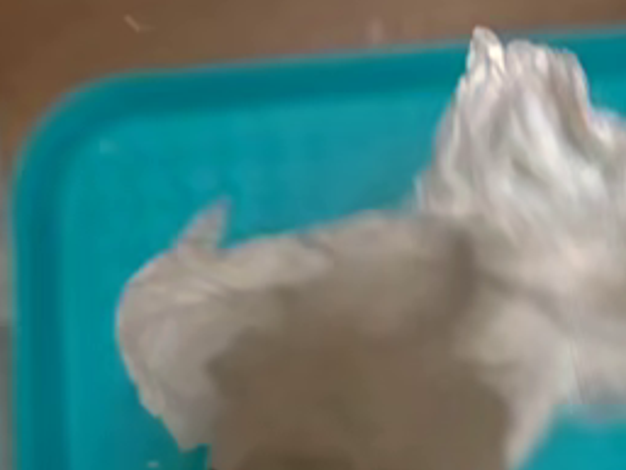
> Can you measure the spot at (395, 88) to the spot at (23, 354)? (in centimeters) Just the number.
16.8
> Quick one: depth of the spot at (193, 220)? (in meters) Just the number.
0.297
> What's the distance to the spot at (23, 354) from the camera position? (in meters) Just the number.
0.280
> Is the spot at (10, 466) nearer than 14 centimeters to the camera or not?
Nope
